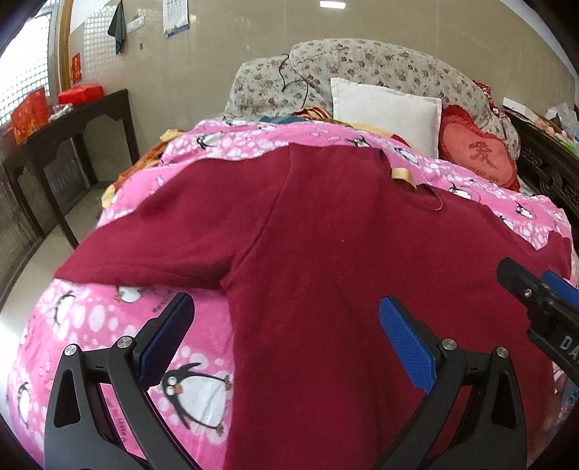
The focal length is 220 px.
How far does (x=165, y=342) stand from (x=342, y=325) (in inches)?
4.50

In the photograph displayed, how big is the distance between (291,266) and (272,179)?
0.311 ft

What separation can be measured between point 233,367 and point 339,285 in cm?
9.9

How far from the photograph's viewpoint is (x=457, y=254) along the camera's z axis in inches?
6.97

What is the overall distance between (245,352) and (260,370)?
17 mm

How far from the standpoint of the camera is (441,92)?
0.58 metres

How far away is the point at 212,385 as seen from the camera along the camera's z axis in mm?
125

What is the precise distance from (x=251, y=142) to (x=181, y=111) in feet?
3.86

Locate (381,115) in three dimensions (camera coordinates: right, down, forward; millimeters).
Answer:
(288, -373, 586)

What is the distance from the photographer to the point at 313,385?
11.9 cm

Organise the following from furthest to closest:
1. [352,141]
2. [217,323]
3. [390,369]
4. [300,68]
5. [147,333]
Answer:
[300,68] → [352,141] → [217,323] → [390,369] → [147,333]

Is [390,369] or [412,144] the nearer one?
[390,369]

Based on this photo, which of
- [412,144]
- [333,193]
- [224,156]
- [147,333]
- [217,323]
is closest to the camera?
[147,333]

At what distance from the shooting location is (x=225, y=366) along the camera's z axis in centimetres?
13.6

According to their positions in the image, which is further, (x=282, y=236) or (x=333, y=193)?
(x=333, y=193)

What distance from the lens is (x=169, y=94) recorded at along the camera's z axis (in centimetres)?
101.8

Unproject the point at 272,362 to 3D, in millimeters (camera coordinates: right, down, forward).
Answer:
(-11, 84, 131)

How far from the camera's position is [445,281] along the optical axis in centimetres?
16.3

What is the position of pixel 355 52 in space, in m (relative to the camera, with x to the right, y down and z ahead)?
(0.245, -0.669, 0.594)

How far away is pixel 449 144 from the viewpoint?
23.59 inches

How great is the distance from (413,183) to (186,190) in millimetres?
280

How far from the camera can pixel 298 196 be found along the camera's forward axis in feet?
0.67

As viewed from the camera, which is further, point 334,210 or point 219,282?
point 334,210
